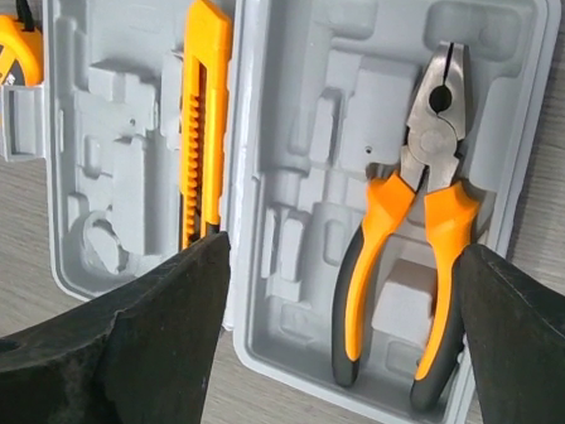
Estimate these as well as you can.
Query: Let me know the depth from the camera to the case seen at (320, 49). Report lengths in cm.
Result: around 23.9 centimeters
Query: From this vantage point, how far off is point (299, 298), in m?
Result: around 0.276 meters
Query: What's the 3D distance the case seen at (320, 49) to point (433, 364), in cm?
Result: around 14.6 centimeters
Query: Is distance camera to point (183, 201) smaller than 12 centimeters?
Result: no
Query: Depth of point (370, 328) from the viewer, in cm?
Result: around 25.5 centimeters
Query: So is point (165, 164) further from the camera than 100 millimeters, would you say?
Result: yes
